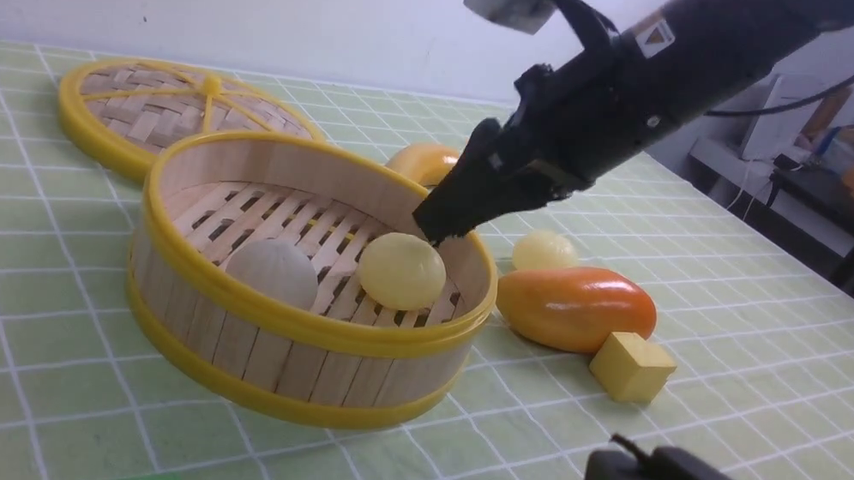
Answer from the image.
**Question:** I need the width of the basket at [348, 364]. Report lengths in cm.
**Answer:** 19.0

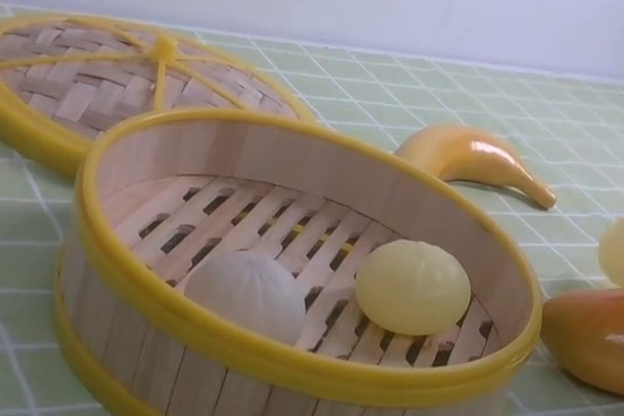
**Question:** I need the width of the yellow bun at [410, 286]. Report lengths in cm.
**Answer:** 5.3

